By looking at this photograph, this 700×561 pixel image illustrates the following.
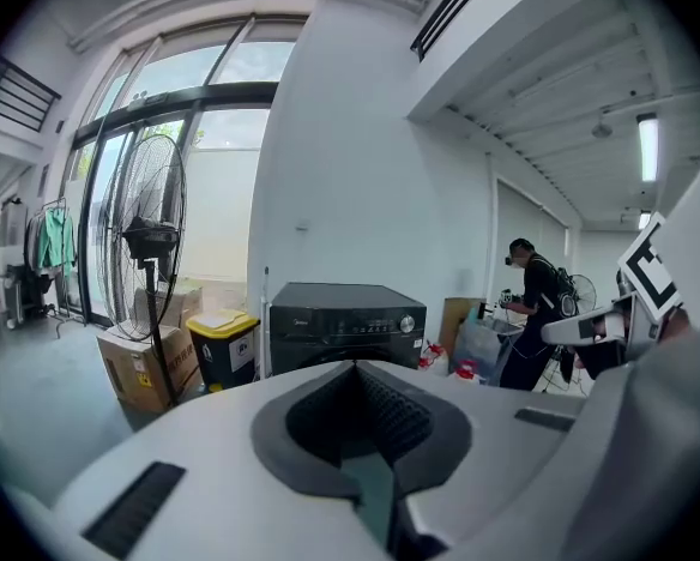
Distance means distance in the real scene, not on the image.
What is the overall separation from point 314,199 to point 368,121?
33.58 inches

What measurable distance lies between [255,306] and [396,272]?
112.6cm

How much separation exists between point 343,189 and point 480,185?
153.6cm

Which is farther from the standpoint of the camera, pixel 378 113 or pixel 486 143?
pixel 486 143

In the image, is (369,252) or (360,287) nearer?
(360,287)

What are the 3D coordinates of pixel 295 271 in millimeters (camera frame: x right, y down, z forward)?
(-397, -64, 1288)

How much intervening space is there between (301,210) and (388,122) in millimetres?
1113

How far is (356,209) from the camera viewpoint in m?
1.319

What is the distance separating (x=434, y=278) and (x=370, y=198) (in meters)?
0.909

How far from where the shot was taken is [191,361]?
1029 mm

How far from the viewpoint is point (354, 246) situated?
1.356m

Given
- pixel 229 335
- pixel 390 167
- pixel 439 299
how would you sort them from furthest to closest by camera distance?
pixel 439 299
pixel 390 167
pixel 229 335

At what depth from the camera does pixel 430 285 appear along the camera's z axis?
157.2 centimetres

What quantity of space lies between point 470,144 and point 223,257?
2.774m

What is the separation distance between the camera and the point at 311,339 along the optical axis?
0.597m

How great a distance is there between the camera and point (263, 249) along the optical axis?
121.4cm

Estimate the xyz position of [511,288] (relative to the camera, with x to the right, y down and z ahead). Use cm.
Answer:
(212.2, 11.9, 191.9)

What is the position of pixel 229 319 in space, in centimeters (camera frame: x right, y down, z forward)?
(-79.1, 26.1, 105.8)

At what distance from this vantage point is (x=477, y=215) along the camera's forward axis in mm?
1607

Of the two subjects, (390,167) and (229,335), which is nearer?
(229,335)

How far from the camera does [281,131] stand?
1.097 metres

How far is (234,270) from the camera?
4.734 ft

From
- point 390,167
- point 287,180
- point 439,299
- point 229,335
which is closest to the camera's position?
point 229,335
